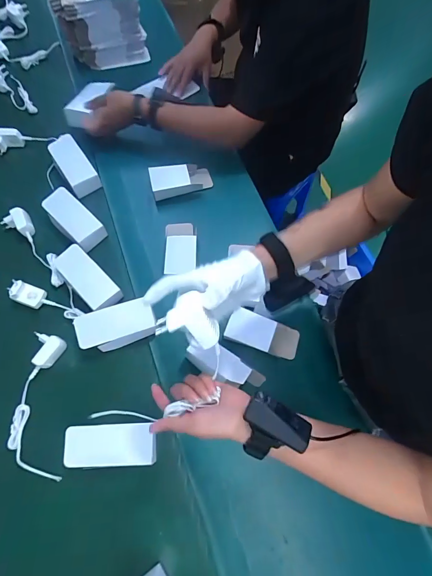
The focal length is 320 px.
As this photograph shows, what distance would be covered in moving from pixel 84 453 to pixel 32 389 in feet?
0.529

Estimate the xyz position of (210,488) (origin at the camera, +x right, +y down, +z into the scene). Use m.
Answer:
(-0.009, 0.348, 0.550)

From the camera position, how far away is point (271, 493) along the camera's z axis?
549 mm

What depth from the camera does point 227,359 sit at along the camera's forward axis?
559mm

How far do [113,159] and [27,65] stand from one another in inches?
18.15

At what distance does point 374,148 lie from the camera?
1541 millimetres

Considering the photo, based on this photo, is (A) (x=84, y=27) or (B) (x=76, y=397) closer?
(B) (x=76, y=397)

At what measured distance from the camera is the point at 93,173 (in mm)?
731

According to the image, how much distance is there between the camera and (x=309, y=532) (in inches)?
20.88

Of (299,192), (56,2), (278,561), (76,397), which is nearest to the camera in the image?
(278,561)

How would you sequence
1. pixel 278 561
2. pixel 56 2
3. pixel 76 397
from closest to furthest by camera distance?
pixel 278 561, pixel 76 397, pixel 56 2

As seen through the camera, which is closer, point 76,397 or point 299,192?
point 76,397

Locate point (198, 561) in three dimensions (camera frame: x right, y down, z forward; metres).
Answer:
(-0.034, 0.523, 0.607)

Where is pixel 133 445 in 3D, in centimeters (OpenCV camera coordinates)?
(-13.8, 26.5, 53.1)

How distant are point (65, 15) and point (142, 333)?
848 millimetres

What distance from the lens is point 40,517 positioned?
0.620 m

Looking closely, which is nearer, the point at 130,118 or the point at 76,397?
the point at 76,397

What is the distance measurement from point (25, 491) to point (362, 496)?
632 mm

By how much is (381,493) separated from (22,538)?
0.649 m

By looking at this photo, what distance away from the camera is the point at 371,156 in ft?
5.166

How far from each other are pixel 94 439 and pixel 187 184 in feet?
1.779

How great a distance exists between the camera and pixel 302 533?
529 mm

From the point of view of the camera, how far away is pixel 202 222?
88.8 centimetres
